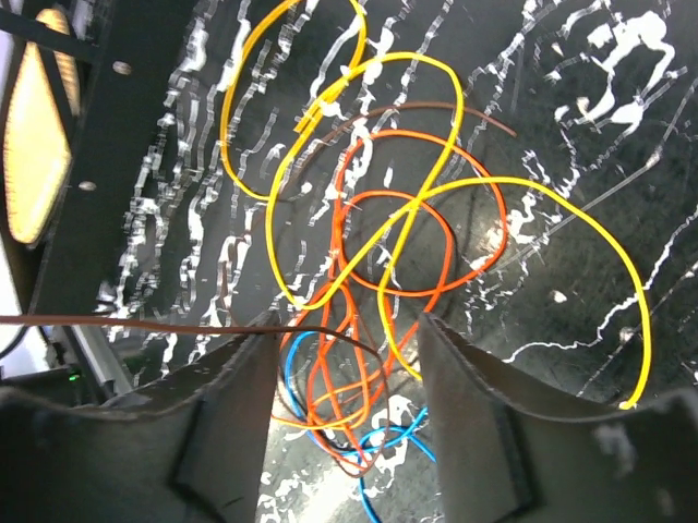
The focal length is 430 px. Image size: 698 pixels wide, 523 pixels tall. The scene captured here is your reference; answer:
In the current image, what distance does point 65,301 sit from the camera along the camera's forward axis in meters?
0.38

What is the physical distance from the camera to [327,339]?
24.9 cm

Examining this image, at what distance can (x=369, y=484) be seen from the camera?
231 millimetres

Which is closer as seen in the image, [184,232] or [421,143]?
[421,143]

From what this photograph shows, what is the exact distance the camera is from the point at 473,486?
70 millimetres

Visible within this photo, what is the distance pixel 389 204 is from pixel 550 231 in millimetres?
81

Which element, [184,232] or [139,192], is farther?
[139,192]

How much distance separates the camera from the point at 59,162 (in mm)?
364

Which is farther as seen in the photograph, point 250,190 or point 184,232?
point 184,232

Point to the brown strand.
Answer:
[130, 323]

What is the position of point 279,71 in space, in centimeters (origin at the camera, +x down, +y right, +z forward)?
(-12.7, -4.8, 27.7)

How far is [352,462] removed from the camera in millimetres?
238

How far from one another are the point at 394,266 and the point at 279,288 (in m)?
0.09

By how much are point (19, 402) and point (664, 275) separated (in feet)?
0.60

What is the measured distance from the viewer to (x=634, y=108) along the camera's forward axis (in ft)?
0.52

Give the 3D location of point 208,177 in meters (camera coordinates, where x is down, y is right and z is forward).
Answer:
(-0.068, -0.110, 0.324)

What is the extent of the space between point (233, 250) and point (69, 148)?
144 millimetres

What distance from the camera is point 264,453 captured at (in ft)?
0.34
